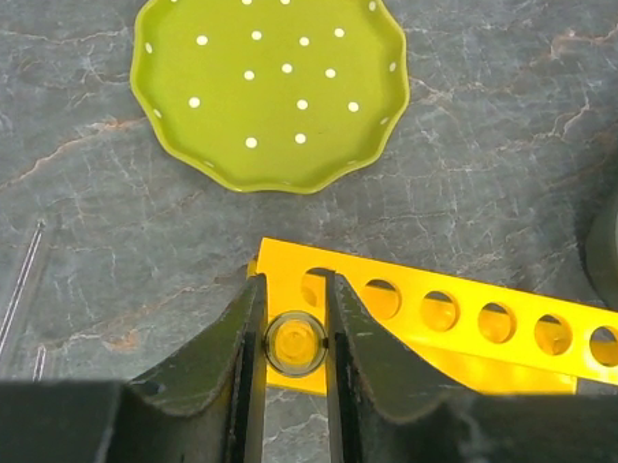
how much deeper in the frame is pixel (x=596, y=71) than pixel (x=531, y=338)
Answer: 6.0 inches
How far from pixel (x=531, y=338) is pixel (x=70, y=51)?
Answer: 14.0 inches
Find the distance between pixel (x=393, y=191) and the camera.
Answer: 15.3 inches
